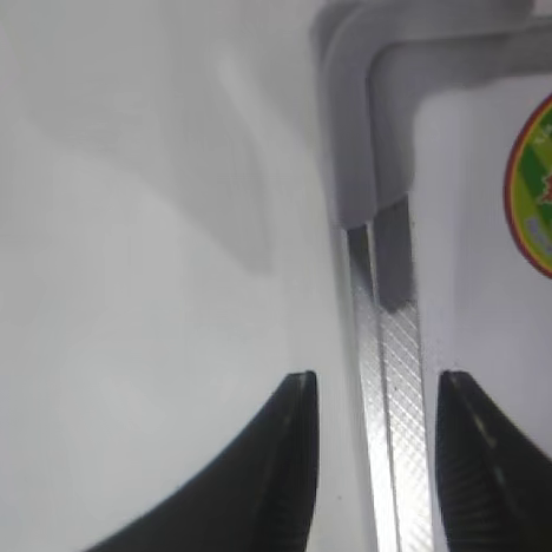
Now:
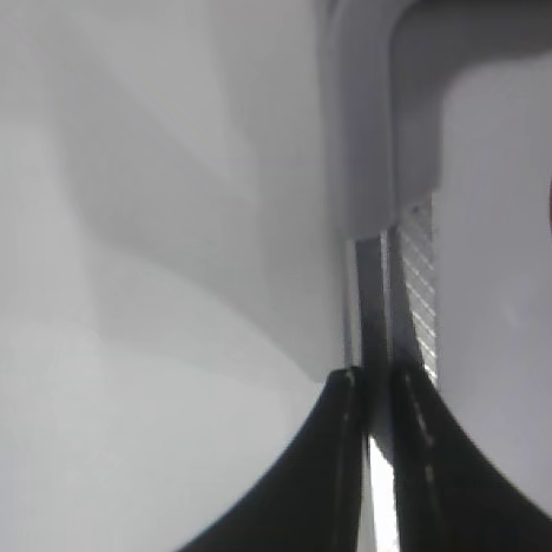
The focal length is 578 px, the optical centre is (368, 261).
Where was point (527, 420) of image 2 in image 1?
[498, 388]
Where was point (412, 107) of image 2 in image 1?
[390, 124]
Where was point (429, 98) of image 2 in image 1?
[403, 116]
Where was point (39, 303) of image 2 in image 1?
[97, 281]
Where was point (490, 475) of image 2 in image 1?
on the gripper
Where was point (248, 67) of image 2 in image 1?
[263, 95]
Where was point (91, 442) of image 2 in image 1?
[133, 400]
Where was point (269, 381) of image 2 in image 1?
[279, 350]
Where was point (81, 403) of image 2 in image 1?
[127, 366]
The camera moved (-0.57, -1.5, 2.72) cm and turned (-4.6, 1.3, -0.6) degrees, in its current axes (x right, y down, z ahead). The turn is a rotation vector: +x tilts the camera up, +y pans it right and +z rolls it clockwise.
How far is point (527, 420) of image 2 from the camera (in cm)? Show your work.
In image 1: (498, 388)
Lens distortion: small
Without the rotation = (498, 388) rotated by (4.6, -1.3, 0.6) degrees = (481, 341)
Disparity in y = 341 - 420 = -79 px
Pixels from centre = 341 - 261 = 80 px
Depth = (focal length · move down - pixels from centre · move ahead) / disparity = (578 · (-1.5) - 80 · 2.72) / (-79) = (-867 - 217.6) / (-79) = -1084.6 / (-79) = 13.7 cm
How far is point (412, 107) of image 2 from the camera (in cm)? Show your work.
In image 1: (390, 124)
Lens distortion: small
Without the rotation = (390, 124) rotated by (4.6, -1.3, 0.6) degrees = (379, 74)
Disparity in x = 379 - 412 = -33 px
Pixels from centre = 379 - 368 = 11 px
Depth = (focal length · move right - pixels from centre · move ahead) / disparity = (578 · (-0.57) - 11 · 2.72) / (-33) = (-329.46 - 29.92) / (-33) = -359.38 / (-33) = 10.9 cm
